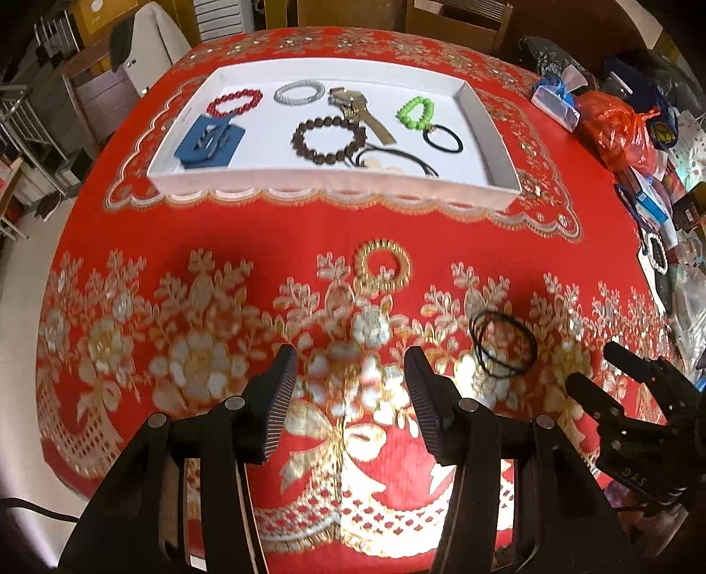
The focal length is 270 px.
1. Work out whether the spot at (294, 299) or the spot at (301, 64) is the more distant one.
spot at (301, 64)
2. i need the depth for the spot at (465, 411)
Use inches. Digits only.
2.9
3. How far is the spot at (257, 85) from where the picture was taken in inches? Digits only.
10.6
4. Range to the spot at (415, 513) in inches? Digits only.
5.5
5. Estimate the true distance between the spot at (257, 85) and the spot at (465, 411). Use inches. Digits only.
15.6
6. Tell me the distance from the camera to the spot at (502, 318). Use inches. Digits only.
7.6
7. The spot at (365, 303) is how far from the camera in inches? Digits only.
7.4
